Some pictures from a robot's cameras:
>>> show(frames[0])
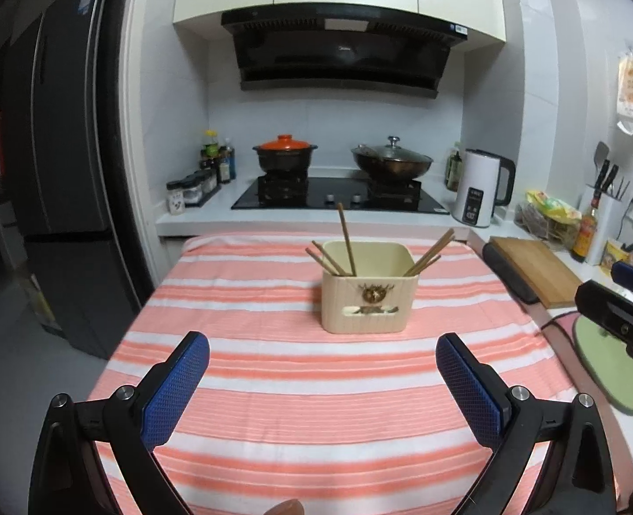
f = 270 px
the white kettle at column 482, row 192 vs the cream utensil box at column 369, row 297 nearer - the cream utensil box
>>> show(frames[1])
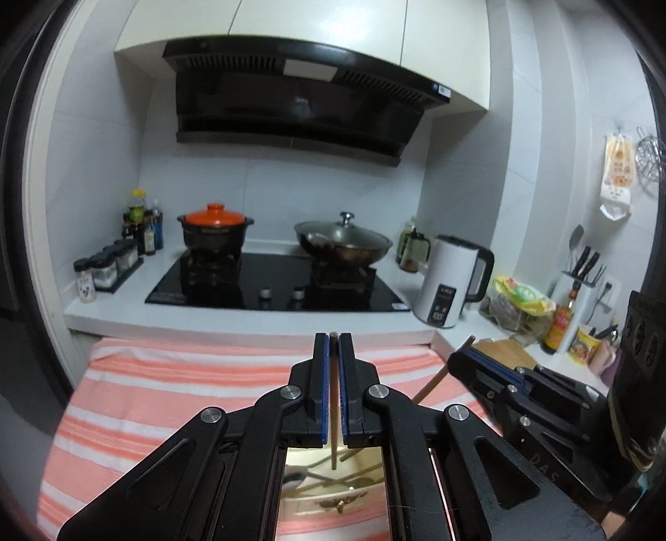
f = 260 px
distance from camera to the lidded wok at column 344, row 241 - 72.6 centimetres
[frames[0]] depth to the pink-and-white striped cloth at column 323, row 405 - 34.5 centimetres
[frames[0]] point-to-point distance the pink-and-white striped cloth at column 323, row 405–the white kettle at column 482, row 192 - 75.0 centimetres
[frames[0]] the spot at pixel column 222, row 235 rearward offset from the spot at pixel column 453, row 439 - 47.8 centimetres
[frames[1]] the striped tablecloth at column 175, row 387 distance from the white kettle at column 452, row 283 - 68.6 centimetres
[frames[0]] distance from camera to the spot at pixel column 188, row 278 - 61.2 centimetres
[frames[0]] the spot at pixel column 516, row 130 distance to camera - 71.1 centimetres
